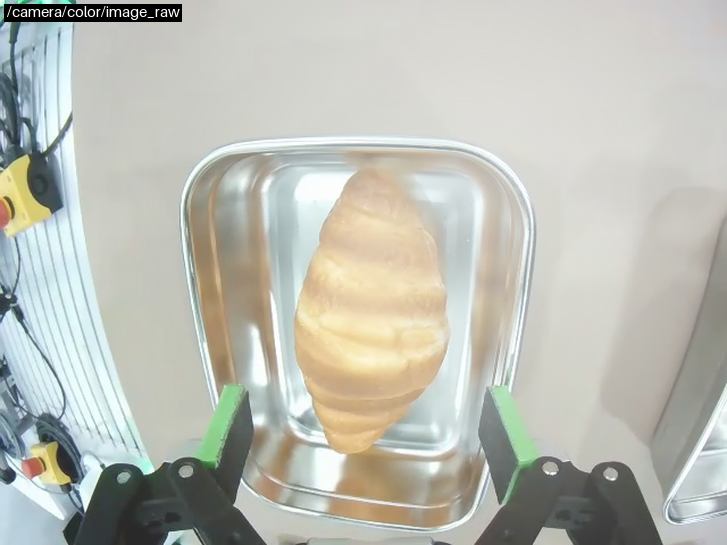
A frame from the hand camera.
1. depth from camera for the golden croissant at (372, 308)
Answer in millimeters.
159 mm, roughly.
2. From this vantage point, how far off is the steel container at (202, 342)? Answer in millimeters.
Around 164 mm.
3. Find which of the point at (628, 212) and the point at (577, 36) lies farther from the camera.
Farther: the point at (628, 212)
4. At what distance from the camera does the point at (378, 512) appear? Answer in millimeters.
Its depth is about 193 mm.
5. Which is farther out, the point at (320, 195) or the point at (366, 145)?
The point at (320, 195), I'd say.
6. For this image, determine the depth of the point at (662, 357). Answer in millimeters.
Around 182 mm.
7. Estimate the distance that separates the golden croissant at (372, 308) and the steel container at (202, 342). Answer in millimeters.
It comes to 73 mm.
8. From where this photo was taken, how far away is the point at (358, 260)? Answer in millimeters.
159 mm, roughly.
